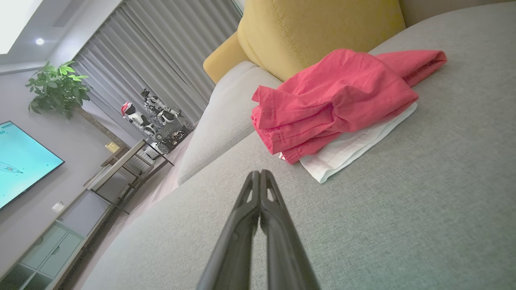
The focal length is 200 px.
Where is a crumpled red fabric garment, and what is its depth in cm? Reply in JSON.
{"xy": [334, 97], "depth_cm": 19.5}
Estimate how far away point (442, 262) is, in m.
0.122
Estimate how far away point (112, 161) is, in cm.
283.9
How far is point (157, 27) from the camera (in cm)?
310.6
